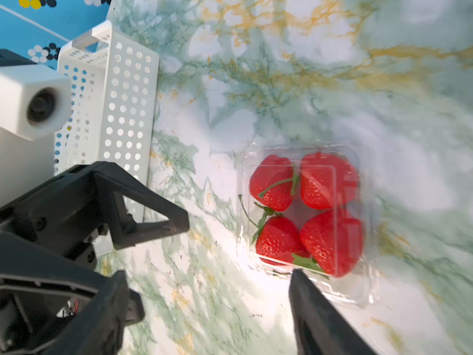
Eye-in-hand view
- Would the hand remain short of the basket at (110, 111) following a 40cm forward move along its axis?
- no
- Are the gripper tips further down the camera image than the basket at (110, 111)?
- yes
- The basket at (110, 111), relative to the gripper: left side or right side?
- left
